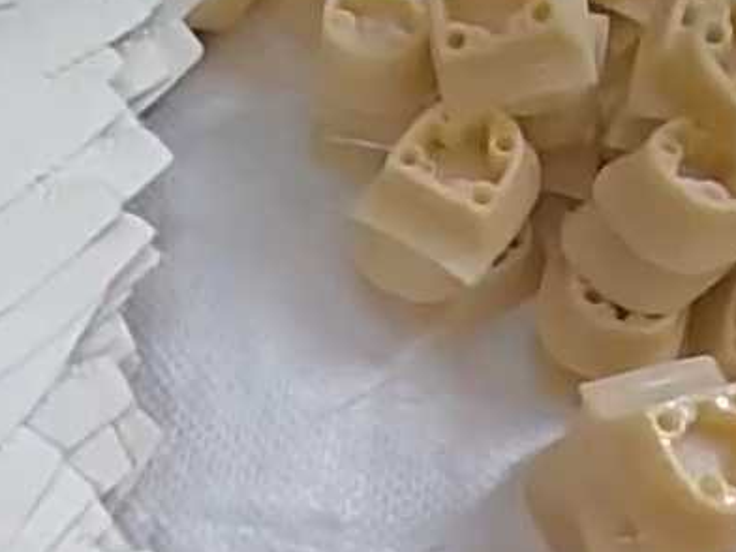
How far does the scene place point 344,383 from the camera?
29.2 centimetres

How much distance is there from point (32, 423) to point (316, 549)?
0.246ft

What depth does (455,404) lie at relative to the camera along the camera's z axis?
0.294 metres

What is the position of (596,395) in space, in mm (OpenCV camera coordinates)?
(54, 28, 258)

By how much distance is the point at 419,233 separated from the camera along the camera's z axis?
0.920 feet

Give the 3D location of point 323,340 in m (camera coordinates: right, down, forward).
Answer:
(-0.012, 0.018, 0.299)

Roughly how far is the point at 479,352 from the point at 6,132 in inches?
5.52

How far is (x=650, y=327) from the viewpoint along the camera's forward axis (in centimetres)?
28.1

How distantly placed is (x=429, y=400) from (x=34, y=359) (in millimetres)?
103

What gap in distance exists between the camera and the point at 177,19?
12.94 inches

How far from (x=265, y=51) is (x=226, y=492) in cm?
14.6

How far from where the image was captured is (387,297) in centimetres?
30.8

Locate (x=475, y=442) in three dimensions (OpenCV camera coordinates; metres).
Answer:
(0.028, 0.044, 0.288)

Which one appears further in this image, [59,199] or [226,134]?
[226,134]

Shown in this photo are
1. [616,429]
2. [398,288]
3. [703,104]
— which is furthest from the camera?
[398,288]

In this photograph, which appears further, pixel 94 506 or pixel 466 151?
pixel 466 151

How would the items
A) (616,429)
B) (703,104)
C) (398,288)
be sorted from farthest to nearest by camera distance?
(398,288), (703,104), (616,429)

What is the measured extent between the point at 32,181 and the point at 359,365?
0.324ft

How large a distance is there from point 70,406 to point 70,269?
0.036 meters

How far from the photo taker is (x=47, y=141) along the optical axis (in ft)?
0.958

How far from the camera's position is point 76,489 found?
0.256 metres

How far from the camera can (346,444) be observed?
0.282 metres
